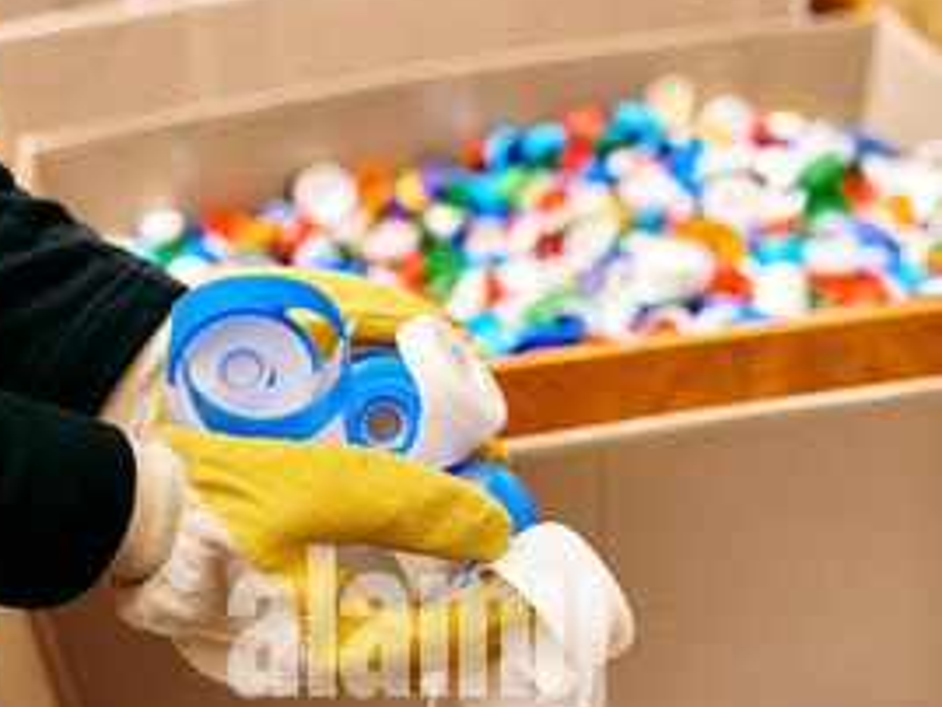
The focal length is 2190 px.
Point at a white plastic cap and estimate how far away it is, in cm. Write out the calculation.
Position in the image: (449, 393)
Endpoints: (428, 313), (467, 456)
Size in pixels = √((467 - 428)² + (456 - 313)²) = 148 px
True size ≈ 5.3 cm
Depth = focal length · true size / size in pixels = 2190 · 5.3 / 148 = 78.4 cm
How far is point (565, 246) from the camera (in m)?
1.283
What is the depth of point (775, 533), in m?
1.018
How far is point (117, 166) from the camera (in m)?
1.253
